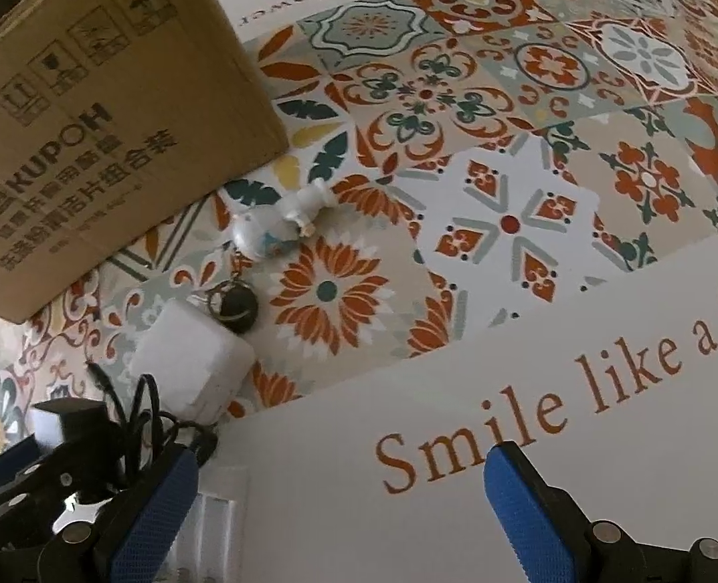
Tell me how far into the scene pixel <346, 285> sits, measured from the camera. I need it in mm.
About 186 millimeters from the camera.

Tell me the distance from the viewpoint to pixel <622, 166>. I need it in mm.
Maybe 183 millimeters.

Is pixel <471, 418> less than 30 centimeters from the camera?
yes

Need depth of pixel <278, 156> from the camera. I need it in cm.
It's roughly 22.6 centimeters from the lens.

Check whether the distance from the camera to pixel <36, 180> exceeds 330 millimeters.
no

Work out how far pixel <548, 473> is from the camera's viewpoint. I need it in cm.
Somewhere near 13.9 centimeters.

